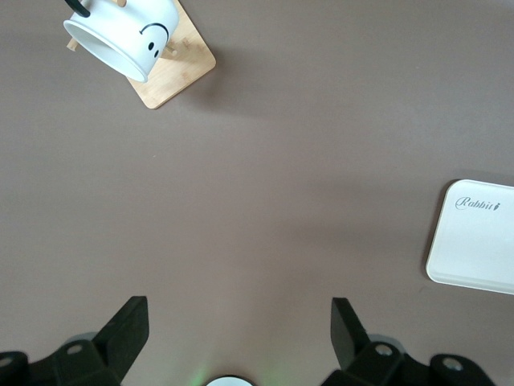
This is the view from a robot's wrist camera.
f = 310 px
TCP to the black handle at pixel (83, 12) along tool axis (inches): 6.1
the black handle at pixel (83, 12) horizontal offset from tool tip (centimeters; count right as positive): -16.1
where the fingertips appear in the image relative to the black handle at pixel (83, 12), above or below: below
